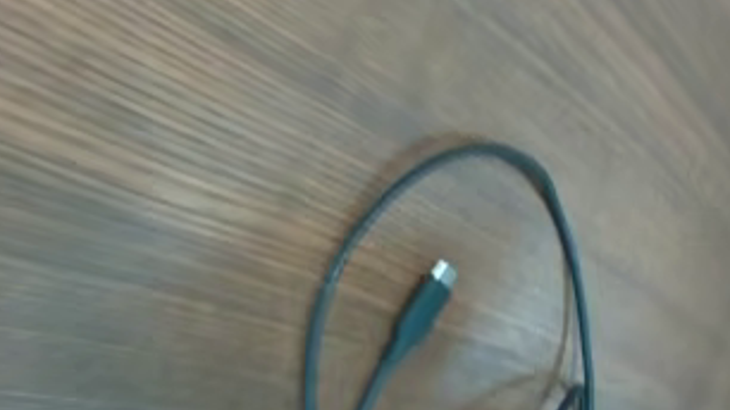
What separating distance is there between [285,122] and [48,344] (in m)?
0.089

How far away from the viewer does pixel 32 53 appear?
6.65 inches

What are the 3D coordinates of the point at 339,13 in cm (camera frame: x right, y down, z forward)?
(-0.8, -5.6, 23.1)

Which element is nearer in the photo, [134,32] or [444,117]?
[134,32]

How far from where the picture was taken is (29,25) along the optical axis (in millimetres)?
168

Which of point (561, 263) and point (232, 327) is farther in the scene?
point (561, 263)

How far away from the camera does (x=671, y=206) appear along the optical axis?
414 mm

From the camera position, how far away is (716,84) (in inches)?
16.80

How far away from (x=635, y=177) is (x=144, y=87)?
0.264m

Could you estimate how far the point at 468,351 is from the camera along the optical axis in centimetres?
30.7

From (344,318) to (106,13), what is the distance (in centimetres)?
12.2

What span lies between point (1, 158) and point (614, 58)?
0.265 m

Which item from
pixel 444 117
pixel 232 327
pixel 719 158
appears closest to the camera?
pixel 232 327

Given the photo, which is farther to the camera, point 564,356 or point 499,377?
point 564,356

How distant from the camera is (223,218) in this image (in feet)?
0.697

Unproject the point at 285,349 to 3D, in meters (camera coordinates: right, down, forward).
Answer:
(-0.025, 0.045, 0.237)

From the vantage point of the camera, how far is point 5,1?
16.3 cm

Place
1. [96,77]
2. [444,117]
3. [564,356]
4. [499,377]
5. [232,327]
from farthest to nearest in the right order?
[564,356]
[499,377]
[444,117]
[232,327]
[96,77]

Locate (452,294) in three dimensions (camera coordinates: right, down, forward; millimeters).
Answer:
(32, 34, 293)

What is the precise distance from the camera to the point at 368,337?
0.865 feet

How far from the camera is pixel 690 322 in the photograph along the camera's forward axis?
460mm

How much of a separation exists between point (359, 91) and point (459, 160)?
0.187 ft
